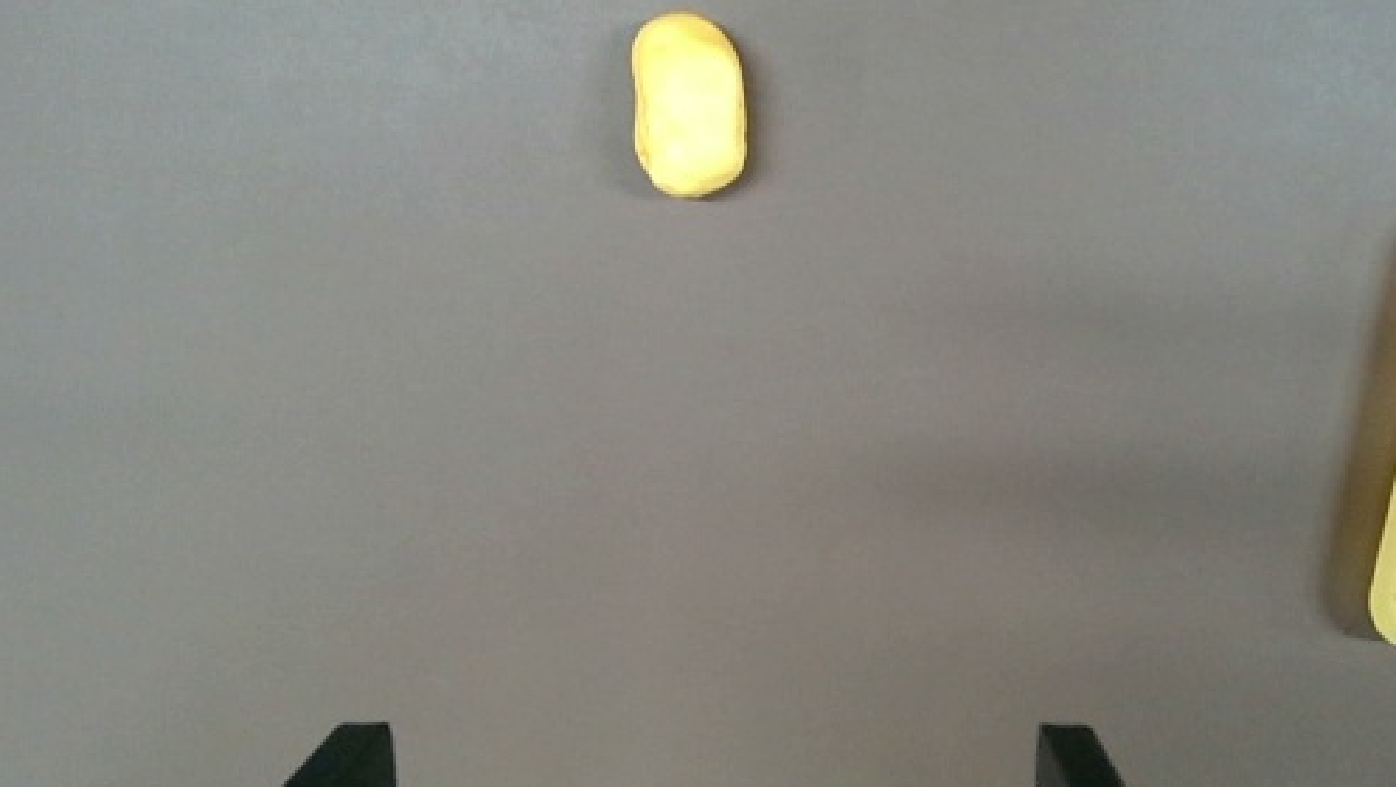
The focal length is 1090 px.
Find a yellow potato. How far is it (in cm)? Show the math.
Position in the image: (686, 66)
Endpoints: (686, 14), (693, 194)
Size in the image = √((693 − 686)² + (194 − 14)²) = 180 px
Physical size ≈ 9.0 cm
Depth = focal length × physical size ÷ size in the image = 1090 × 9.0 ÷ 180 = 54.5 cm
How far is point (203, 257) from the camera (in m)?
0.616
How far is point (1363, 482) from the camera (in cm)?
62.7
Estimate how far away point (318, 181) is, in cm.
60.5
